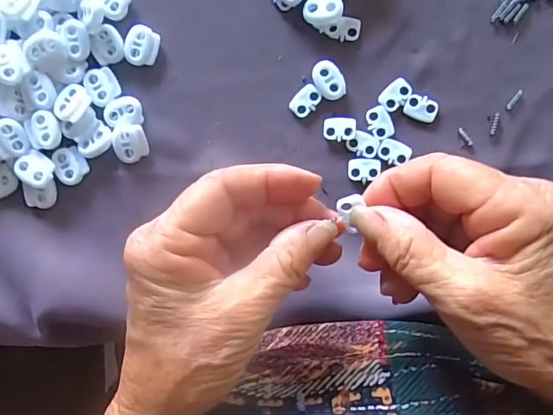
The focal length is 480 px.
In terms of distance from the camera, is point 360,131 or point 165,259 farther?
point 360,131

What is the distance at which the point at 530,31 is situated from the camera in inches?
10.36

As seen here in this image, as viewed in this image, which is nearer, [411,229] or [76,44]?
[411,229]

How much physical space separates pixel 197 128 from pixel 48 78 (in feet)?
0.291

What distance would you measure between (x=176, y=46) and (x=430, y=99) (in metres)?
0.150

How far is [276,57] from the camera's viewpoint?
0.277 metres

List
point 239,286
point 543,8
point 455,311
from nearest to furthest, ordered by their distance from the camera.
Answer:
point 455,311, point 239,286, point 543,8

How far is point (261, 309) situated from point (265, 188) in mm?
50

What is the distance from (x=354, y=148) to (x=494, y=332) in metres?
0.134

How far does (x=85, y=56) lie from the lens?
0.278 m

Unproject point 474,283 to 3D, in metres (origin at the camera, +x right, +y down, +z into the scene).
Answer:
(0.072, 0.028, 0.173)

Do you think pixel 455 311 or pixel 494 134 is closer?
pixel 455 311

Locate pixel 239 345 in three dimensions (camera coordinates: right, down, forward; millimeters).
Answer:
(-15, 56, 193)

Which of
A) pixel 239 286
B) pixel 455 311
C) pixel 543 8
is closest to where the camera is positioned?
pixel 455 311

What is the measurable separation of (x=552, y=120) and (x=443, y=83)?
64 mm

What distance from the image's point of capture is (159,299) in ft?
0.621

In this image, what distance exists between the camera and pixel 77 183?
28.8 cm

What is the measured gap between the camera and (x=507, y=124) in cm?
26.8

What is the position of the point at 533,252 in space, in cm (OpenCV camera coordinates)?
(9.3, 1.6, 17.0)

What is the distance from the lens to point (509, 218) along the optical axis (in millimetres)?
173

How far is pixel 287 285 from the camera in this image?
201 mm

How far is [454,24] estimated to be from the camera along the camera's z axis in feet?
0.872

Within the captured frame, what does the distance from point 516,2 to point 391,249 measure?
0.170m
